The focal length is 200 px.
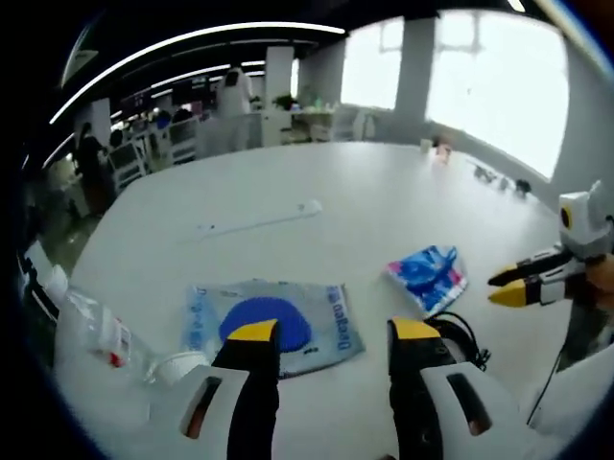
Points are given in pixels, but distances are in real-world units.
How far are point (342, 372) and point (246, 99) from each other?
8.873ft

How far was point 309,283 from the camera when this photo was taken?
288mm

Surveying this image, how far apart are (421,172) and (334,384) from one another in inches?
30.83

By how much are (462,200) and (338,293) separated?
0.57 meters

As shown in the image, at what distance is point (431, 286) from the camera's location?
274mm

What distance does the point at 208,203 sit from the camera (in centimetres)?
44.6

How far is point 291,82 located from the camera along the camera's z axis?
4095mm

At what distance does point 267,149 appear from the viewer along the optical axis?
0.84 meters

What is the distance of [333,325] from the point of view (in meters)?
0.22

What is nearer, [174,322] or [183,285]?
[174,322]

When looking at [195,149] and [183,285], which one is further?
[195,149]

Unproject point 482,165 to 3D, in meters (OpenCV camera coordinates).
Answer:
(1.166, -0.534, 1.138)

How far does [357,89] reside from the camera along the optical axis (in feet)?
9.89

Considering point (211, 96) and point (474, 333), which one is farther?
point (211, 96)

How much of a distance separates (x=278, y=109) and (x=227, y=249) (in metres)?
3.30

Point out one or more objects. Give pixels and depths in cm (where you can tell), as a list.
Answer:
- red-and-white label (117, 343)
- white round counter (316, 181): 55.9 cm

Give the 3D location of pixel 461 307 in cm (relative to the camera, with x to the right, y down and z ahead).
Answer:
(21.3, 11.2, 25.7)

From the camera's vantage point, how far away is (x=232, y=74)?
160.6 cm
